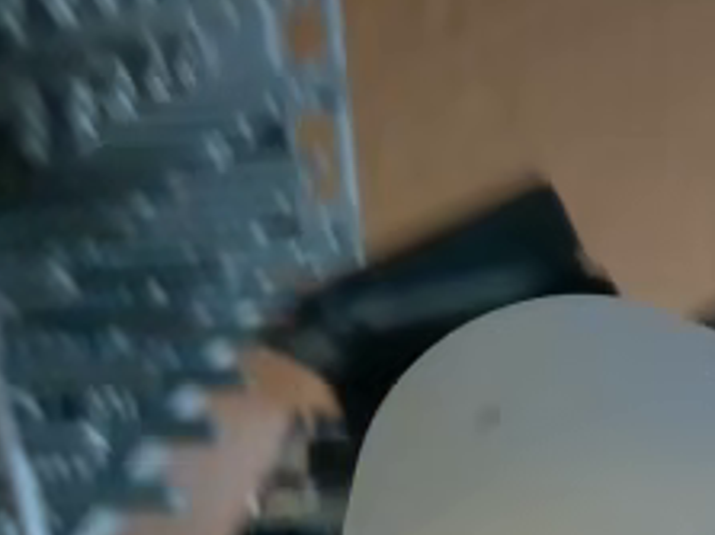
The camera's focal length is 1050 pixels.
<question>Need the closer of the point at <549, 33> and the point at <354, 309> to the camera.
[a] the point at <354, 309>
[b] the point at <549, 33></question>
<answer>[a]</answer>
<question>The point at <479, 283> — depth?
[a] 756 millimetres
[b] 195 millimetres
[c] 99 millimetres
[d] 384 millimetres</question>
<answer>[b]</answer>
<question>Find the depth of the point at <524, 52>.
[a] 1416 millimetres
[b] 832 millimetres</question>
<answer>[b]</answer>
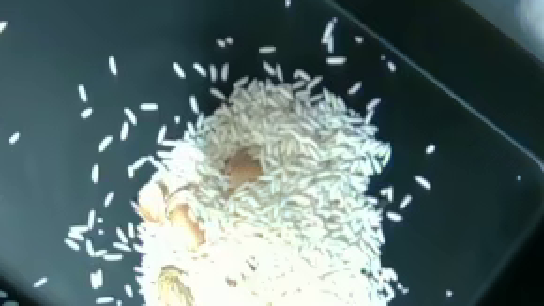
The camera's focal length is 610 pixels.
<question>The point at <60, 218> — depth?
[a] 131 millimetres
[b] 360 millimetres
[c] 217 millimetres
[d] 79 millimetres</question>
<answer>[c]</answer>
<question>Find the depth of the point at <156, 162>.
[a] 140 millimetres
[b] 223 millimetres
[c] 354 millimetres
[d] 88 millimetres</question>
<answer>[b]</answer>
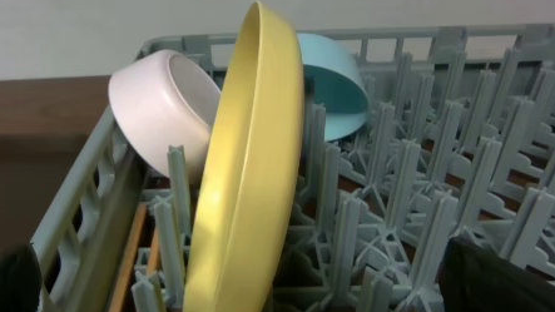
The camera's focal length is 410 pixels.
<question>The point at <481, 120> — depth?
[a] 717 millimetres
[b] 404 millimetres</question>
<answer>[b]</answer>
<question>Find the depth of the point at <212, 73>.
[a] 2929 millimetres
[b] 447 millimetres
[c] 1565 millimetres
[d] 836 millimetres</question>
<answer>[b]</answer>
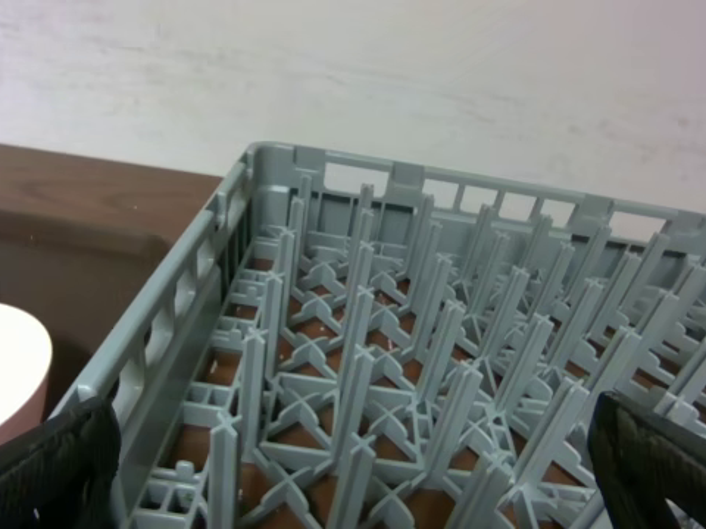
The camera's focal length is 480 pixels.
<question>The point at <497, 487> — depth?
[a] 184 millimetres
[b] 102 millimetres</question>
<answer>[a]</answer>
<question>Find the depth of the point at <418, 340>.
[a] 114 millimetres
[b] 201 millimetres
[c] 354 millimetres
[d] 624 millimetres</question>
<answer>[c]</answer>
